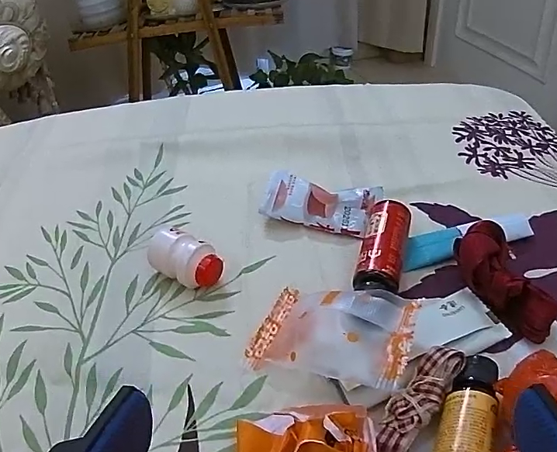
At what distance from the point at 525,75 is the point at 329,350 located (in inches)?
70.67

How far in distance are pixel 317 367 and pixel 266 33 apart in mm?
1832

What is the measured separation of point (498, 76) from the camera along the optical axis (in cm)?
173.4

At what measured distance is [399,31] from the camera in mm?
2008

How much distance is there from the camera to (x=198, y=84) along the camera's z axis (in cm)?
128.4

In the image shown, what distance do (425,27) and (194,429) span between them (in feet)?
7.193

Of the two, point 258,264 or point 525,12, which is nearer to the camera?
point 258,264

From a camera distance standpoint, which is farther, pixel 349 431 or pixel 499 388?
pixel 499 388

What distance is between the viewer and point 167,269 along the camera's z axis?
0.814 ft

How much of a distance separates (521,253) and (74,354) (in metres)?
0.254

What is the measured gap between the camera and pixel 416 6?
75.77 inches

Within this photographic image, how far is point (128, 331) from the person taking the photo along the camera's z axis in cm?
23.2

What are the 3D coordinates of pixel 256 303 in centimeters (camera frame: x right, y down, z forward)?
(-1.1, 3.9, 24.1)

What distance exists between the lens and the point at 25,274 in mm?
268

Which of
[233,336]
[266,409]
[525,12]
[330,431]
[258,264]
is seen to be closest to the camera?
[330,431]

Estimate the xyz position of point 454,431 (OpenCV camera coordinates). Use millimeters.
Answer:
(66, 77, 160)

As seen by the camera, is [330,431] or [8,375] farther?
[8,375]

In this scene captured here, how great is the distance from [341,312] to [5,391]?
173 mm

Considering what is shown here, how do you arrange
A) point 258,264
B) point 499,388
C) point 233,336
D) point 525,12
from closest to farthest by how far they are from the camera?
point 499,388
point 233,336
point 258,264
point 525,12

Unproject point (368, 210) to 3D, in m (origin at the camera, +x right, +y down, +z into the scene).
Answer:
(0.052, -0.009, 0.276)

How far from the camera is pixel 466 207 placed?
0.952 feet

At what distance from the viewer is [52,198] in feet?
1.081

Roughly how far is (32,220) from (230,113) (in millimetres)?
185
